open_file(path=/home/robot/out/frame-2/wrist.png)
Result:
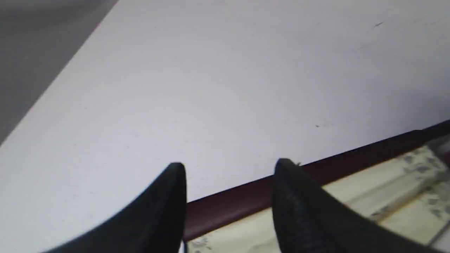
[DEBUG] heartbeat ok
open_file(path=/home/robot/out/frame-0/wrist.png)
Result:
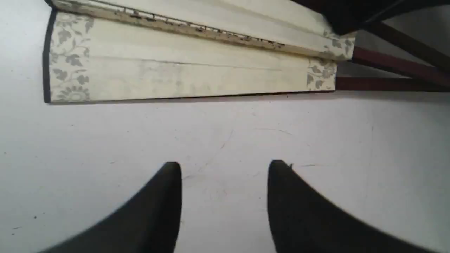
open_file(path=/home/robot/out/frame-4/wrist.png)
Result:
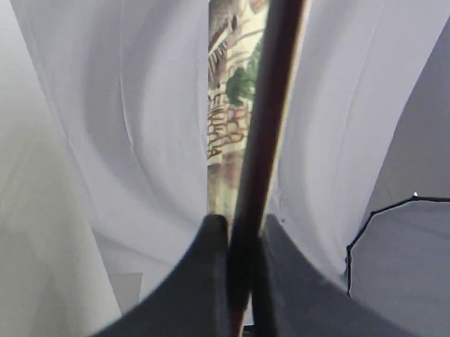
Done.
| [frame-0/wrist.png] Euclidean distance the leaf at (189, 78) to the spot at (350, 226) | 163 millimetres. |
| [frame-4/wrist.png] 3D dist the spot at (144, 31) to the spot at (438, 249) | 1844 millimetres. |
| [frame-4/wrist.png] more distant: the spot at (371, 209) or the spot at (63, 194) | The spot at (371, 209). |
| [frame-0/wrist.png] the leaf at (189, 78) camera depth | 220 millimetres. |
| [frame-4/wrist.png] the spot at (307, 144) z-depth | 1514 millimetres. |
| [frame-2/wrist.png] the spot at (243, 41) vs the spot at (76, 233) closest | The spot at (76, 233). |
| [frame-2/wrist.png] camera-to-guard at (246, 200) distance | 260 millimetres. |
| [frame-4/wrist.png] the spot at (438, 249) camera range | 2187 millimetres. |
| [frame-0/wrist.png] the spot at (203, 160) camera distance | 222 millimetres. |
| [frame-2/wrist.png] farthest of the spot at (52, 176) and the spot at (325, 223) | The spot at (52, 176). |
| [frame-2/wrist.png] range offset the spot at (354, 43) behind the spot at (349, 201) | 60 millimetres. |
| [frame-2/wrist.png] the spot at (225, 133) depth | 293 millimetres. |
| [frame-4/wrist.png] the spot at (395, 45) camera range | 1338 millimetres. |
